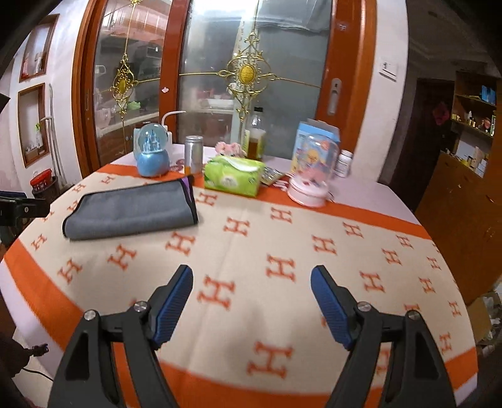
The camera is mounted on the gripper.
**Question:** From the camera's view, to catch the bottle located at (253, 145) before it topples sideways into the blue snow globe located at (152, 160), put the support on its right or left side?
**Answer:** left

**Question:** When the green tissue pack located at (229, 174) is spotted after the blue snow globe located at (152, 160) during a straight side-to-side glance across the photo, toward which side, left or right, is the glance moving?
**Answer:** right

